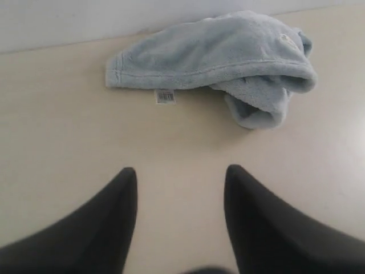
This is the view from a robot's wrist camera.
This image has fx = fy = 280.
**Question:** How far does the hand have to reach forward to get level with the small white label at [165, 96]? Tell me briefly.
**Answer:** The small white label at [165, 96]: 284 millimeters.

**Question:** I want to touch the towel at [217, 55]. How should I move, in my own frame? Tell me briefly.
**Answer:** You'd move 46 millimeters right, 27 millimeters up and 284 millimeters forward.

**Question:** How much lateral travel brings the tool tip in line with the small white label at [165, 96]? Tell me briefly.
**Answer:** 24 millimeters left or so.

